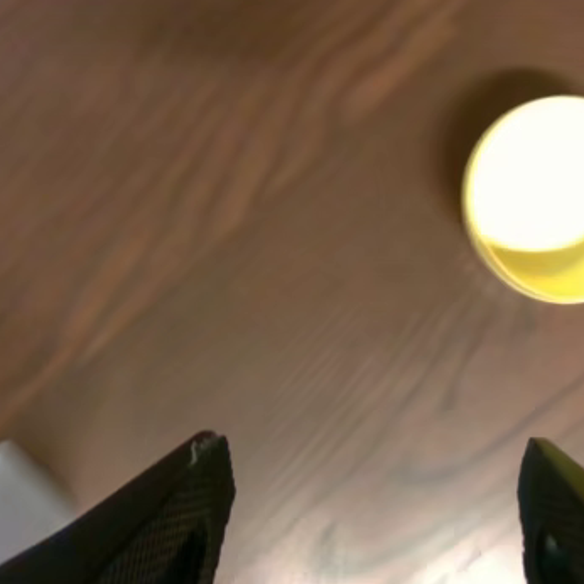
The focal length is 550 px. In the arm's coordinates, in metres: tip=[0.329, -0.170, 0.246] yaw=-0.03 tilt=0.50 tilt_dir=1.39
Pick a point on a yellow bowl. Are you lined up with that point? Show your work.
Yellow bowl: pixel (578, 272)
Where the gripper would land: (337, 359)
Error right in the picture ≈ 0.152 m
Error up in the picture ≈ 0.056 m
Picture right, in the arm's axes = (cos(yaw), sin(yaw)) = (cos(-0.03), sin(-0.03)) = (1.000, -0.030)
Picture up, in the arm's axes = (-sin(yaw), cos(yaw)) = (0.030, 1.000)
Move = error right × picture right + error up × picture up = 0.152 × (1.000, -0.030) + 0.056 × (0.030, 1.000) = (0.154, 0.051) m
New position = tip + move = (0.329, -0.170) + (0.154, 0.051) = (0.483, -0.119) m
Length of the move = √(0.154² + 0.051²) = 0.162 m
Lined up (within 0.02 m)? 0.162 ≥ 0.02, so no
